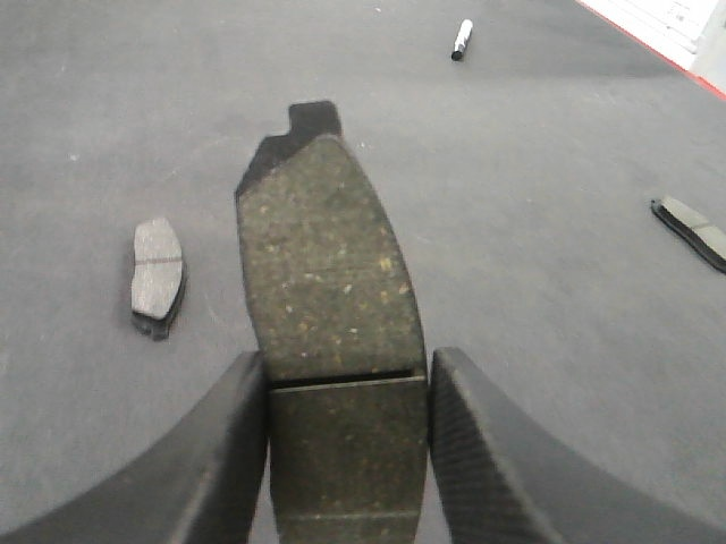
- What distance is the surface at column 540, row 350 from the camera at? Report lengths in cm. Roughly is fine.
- Close to 43 centimetres.
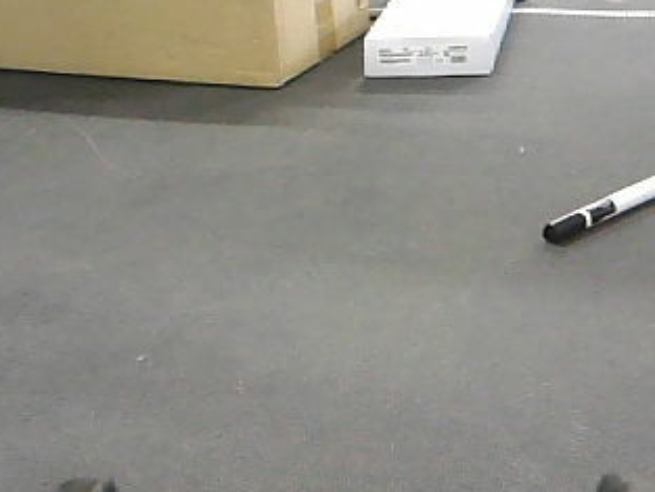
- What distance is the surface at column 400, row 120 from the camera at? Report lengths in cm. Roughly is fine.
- Close to 102 centimetres.
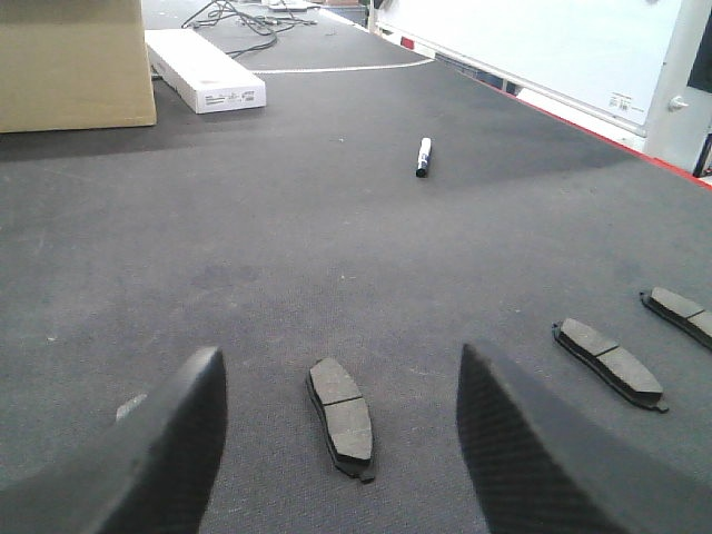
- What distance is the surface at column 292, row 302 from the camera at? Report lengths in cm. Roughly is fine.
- Close to 55 centimetres.
